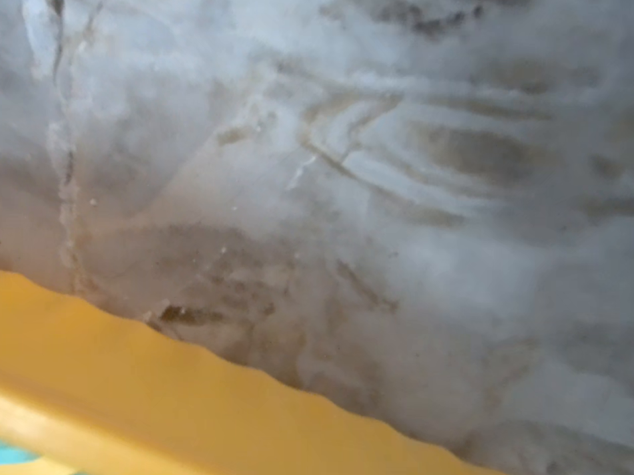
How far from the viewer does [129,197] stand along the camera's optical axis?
102mm

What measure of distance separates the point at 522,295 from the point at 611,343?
0.081 ft

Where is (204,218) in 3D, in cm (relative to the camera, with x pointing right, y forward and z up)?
(-2.8, 10.7, 0.4)

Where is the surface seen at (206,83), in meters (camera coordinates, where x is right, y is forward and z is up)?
(-0.026, 0.103, 0.033)

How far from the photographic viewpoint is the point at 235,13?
0.102 m

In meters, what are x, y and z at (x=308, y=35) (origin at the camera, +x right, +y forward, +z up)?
(-0.004, 0.106, 0.041)

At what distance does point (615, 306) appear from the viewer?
0.130 metres

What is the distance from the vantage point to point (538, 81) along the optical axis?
0.118 m

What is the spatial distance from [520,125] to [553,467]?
0.268 ft

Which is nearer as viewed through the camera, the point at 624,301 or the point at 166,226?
the point at 166,226

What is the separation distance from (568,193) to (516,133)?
18 mm

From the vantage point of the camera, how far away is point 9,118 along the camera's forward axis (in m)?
0.094

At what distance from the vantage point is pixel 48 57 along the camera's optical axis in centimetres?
9.4

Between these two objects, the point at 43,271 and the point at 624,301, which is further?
the point at 624,301

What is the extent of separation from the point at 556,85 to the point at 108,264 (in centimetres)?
10.7

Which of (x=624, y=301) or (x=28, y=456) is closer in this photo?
(x=28, y=456)

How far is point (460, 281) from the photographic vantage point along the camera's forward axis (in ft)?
0.399

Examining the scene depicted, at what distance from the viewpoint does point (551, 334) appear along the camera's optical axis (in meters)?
0.128

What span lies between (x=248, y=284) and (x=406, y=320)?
40 mm

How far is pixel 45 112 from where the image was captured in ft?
0.314
